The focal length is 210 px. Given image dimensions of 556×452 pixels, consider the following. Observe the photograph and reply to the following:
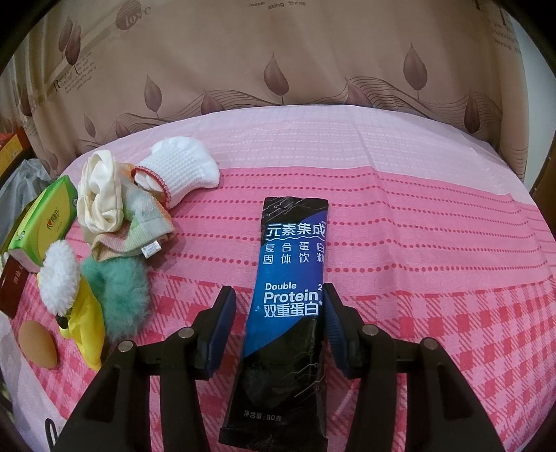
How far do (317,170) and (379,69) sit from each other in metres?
0.261

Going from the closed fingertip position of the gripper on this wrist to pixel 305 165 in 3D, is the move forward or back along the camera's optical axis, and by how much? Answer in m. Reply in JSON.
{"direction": "forward", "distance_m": 0.077}

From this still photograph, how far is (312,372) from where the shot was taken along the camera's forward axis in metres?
0.082

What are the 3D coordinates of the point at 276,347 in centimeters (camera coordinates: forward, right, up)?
(9.1, 0.0, -5.3)

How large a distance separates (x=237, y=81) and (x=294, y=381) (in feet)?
1.386

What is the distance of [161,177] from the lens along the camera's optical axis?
159 mm

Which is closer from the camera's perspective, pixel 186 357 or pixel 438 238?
pixel 186 357

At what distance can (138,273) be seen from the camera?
5.01 inches

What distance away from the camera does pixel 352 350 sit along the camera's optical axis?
0.067 m

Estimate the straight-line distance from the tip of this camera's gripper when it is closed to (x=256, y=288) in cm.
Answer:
2.0

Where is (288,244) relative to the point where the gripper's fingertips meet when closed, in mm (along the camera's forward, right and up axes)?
(2, 6, 31)

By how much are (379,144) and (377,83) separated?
15.9 centimetres

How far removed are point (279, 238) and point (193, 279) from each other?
0.220 ft

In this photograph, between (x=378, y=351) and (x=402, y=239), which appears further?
(x=402, y=239)

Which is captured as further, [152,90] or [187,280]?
[152,90]

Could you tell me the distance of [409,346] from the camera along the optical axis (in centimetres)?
6.6

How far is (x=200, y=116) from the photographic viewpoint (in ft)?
1.174

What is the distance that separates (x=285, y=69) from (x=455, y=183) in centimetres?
31.1

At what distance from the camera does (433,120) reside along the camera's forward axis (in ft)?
0.918

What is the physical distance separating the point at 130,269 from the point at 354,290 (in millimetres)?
151

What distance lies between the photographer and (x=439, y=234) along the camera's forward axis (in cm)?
13.7

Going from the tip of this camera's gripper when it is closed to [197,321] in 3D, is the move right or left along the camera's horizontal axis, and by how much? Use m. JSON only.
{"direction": "left", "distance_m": 0.035}

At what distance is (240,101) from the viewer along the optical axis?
13.37 inches

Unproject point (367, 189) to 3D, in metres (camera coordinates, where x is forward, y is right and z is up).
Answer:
(0.175, 0.081, 0.041)

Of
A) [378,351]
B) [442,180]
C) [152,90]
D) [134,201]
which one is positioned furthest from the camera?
[152,90]

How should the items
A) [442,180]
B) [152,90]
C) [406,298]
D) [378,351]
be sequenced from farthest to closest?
1. [152,90]
2. [442,180]
3. [406,298]
4. [378,351]

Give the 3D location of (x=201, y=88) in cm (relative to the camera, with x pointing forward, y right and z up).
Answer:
(32.4, -14.6, 28.6)
